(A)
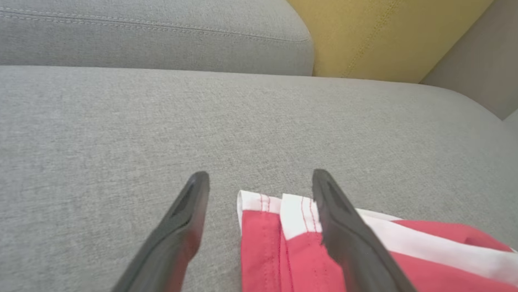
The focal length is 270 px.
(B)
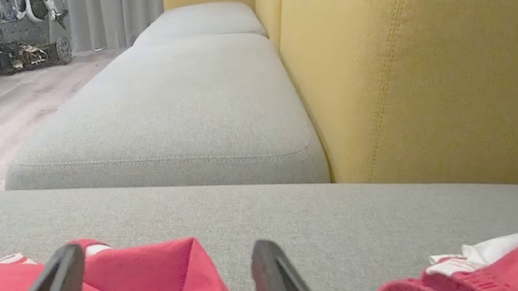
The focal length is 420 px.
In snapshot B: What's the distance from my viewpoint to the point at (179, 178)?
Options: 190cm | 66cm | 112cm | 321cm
66cm
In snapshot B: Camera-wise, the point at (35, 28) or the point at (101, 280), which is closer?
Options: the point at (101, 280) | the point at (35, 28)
the point at (101, 280)
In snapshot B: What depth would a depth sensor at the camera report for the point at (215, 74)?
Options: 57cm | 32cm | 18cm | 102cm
102cm
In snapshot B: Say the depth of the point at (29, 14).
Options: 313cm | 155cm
313cm
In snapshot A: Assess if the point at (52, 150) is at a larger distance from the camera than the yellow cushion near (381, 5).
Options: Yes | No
No
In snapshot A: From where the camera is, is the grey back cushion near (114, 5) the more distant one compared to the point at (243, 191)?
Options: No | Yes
Yes
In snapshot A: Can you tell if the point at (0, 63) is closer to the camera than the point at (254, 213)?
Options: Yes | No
No
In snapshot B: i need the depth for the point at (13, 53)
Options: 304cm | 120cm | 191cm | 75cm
304cm
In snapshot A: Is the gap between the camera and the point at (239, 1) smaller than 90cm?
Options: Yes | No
Yes
